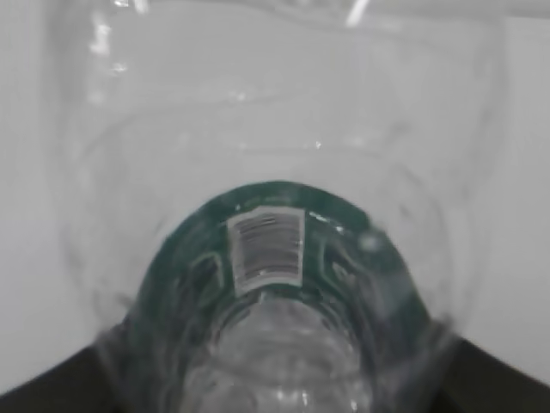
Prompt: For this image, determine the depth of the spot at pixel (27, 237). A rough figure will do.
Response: 19 cm

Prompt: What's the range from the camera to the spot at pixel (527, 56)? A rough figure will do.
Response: 31 cm

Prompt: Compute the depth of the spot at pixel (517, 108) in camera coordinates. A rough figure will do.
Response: 26 cm

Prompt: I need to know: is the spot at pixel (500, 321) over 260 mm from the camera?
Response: nope

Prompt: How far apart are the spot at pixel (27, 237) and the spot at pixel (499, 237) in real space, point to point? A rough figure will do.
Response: 21 cm

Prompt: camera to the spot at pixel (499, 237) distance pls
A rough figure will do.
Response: 19 cm

